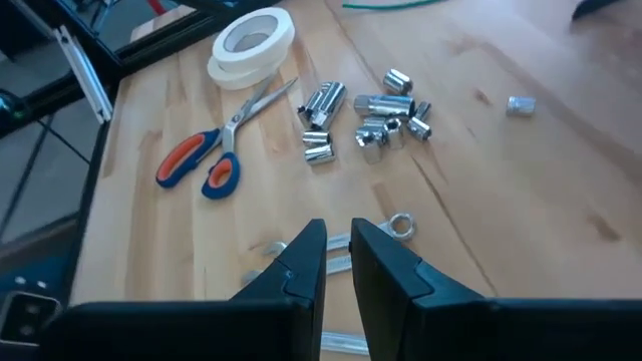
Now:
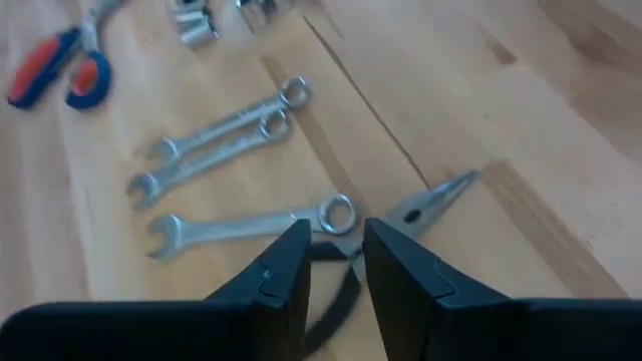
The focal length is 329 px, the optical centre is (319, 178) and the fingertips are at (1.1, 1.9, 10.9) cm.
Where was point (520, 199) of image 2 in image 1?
out of view
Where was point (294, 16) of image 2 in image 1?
[404, 155]
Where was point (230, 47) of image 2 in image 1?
[345, 170]
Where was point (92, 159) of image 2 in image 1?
[213, 245]
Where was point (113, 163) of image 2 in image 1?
[230, 252]
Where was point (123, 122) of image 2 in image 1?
[244, 218]
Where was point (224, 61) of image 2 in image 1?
[338, 181]
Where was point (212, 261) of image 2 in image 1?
out of view
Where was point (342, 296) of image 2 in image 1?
out of view
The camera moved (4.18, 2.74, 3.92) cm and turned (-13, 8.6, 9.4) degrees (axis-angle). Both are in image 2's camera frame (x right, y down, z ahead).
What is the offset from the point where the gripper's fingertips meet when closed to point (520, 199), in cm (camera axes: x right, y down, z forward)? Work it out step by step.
Match in image 1: out of view, so can't triangulate
Estimated depth ~ 16.8 cm
Right of the camera = (x - centre x) * depth / focal length = (520 - 319) * 16.8 / 329 = 10.3 cm
Down from the camera = (y - centre y) * depth / focal length = (199 - 178) * 16.8 / 329 = 1.1 cm
Offset = (right, down, depth) - fingertips = (10.3, 1.1, 16.8) - (1.1, 1.9, 10.9) = (9.2, -0.8, 5.9) cm
Between the fingers? no
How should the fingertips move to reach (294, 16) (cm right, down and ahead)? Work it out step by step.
Match in image 1: (404, 155)
Lens distortion: small
Corrected for the turn = (404, 155) rotated by (13, -8.6, -9.4) degrees = (344, 69)
Shift in y = 69 - 16 = 53 px
Pixels from centre = 69 - 178 = -109 px
Depth = (focal length * move down - pixels from centre * move ahead) / shift = (329 * 2.74 - (-109) * 3.92) / 53 = (901.46 - (-427.28)) / 53 = 1328.74 / 53 = 25.1 cm
Right of the camera ~ -2.0 cm
Down from the camera ~ -12.5 cm
Offset = (right, down, depth) - fingertips = (-2.0, -12.5, 25.1) - (1.1, 1.9, 10.9) = (-3.1, -14.4, 14.2) cm
Between the fingers? no
